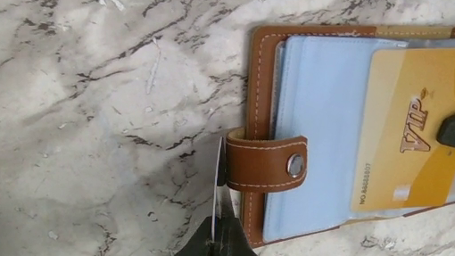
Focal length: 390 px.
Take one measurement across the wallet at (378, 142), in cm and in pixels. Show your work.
Real size ≈ 9.8 cm
Endpoints: (378, 27), (378, 218)
Size in the image = 218 - 27 = 191 px
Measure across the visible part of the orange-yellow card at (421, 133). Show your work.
Real size ≈ 8.1 cm
Endpoints: (409, 207), (435, 49)
Size in the image = √((435 - 409)² + (207 - 49)²) = 160 px
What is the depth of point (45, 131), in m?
0.138
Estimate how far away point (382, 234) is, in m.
0.235
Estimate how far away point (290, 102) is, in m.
0.161
